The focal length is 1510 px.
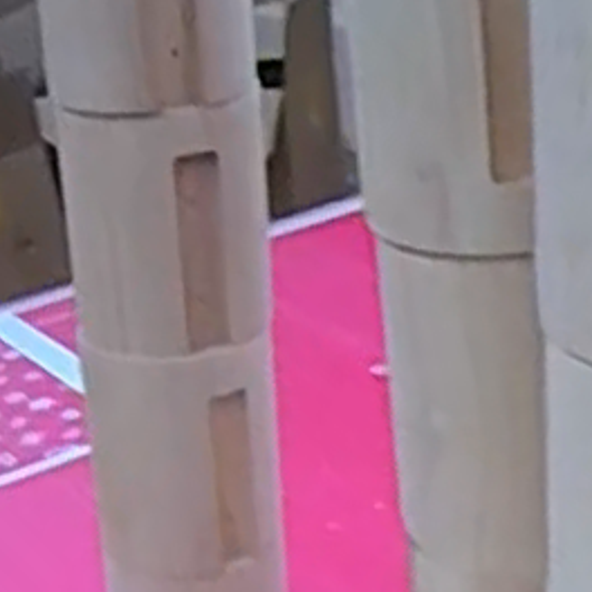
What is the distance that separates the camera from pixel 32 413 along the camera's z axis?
1.063 meters

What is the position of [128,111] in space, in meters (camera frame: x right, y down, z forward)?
(-0.064, -0.070, 0.580)

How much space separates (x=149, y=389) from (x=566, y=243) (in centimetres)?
30.3

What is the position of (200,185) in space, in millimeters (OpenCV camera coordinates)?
(-37, -43, 589)

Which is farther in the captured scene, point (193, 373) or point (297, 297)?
point (297, 297)

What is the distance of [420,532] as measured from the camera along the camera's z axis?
0.449 meters

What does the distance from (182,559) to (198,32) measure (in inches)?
8.50

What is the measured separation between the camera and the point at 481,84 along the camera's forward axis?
0.385 m

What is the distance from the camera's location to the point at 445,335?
41.7 cm

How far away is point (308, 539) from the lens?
822 mm

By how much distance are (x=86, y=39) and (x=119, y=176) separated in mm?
53

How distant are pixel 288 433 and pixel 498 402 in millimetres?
384

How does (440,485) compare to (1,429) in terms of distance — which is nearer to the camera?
(440,485)

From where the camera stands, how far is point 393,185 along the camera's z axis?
0.411 m

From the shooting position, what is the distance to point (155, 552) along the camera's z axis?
2.076ft

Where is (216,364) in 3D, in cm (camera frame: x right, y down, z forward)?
(-3.2, 2.8, 60.8)

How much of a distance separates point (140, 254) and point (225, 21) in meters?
0.095

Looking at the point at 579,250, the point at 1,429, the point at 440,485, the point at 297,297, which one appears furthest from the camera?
the point at 1,429

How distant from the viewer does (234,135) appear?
587 mm

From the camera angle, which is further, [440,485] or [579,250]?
[440,485]

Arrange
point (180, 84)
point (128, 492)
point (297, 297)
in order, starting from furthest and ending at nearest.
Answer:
point (297, 297) > point (128, 492) > point (180, 84)

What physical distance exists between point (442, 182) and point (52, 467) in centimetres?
63.1

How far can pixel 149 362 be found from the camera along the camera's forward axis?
605 millimetres
